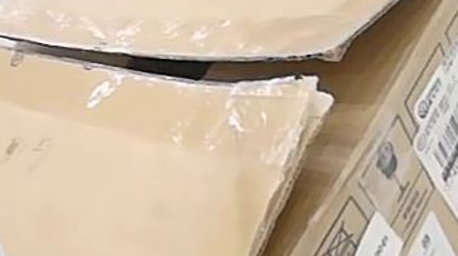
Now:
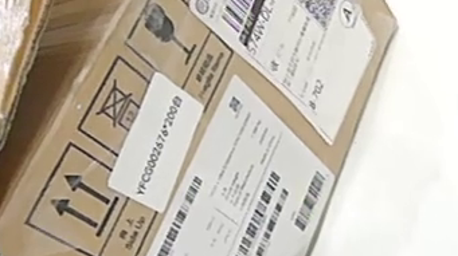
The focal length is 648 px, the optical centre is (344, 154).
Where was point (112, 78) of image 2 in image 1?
[341, 218]
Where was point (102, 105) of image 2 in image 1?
[328, 246]
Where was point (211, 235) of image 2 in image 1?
out of view
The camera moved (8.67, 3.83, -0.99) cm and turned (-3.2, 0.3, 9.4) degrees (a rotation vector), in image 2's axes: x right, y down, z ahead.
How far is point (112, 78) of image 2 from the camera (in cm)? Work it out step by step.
In image 1: (341, 218)
Lens distortion: small
Corrected for the turn = (341, 218) rotated by (3.2, -0.3, -9.4) degrees = (345, 182)
Shift in x = 345 - 112 = 233 px
Pixels from centre = 345 - 344 = 1 px
Depth = (focal length * move right - pixels from centre * move ahead) / shift = (648 * 8.67 - 1 * (-0.99)) / 233 = (5618.16 - (-0.99)) / 233 = 5619.15 / 233 = 24.1 cm
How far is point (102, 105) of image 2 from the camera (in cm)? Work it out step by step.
In image 1: (328, 246)
Lens distortion: small
Corrected for the turn = (328, 246) rotated by (3.2, -0.3, -9.4) degrees = (337, 211)
Shift in x = 337 - 102 = 235 px
Pixels from centre = 337 - 344 = -7 px
Depth = (focal length * move right - pixels from centre * move ahead) / shift = (648 * 8.67 - (-7) * (-0.99)) / 235 = (5618.16 - 6.93) / 235 = 5611.23 / 235 = 23.9 cm
